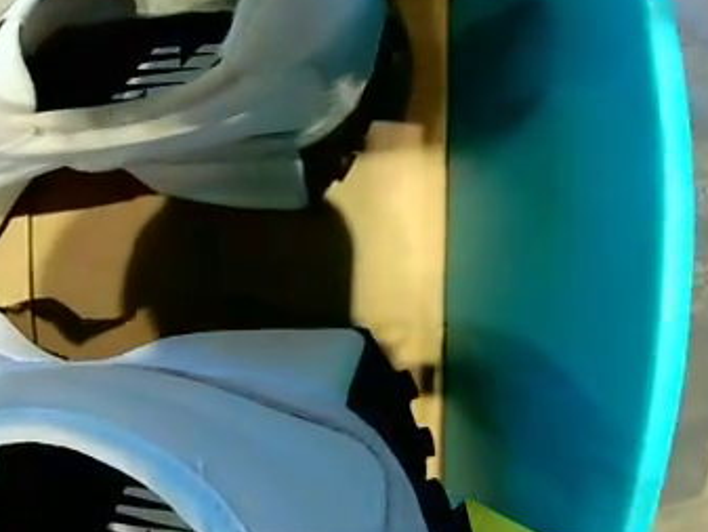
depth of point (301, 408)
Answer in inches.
Its depth is about 3.2 inches.
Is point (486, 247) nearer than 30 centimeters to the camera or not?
Yes.
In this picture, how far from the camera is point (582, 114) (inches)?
About 3.8 inches from the camera.
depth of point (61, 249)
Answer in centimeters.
Approximately 18.4 centimeters.
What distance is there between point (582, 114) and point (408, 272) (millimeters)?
Just about 115 millimeters.
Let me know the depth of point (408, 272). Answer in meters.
It's roughly 0.200 meters from the lens.
